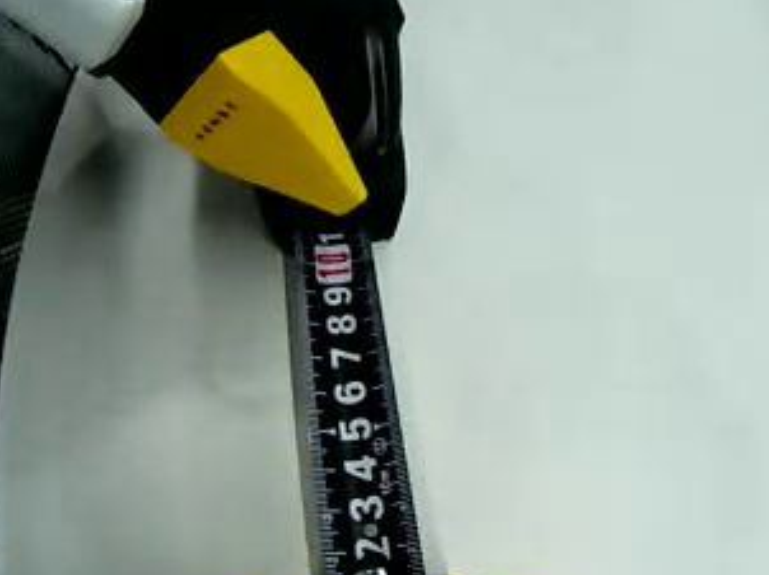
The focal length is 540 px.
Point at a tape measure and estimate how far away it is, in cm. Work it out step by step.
Position in the image: (355, 477)
Endpoints: (300, 437), (398, 421)
Span in pixels = √((398 − 300)² + (437 − 421)²) = 99 px
True span ≈ 2.5 cm
Depth = focal length × true span ÷ span in pixels = 540 × 2.5 ÷ 99 = 13.6 cm
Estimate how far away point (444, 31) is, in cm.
22.6
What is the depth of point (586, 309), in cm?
16.1
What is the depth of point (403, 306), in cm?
16.3
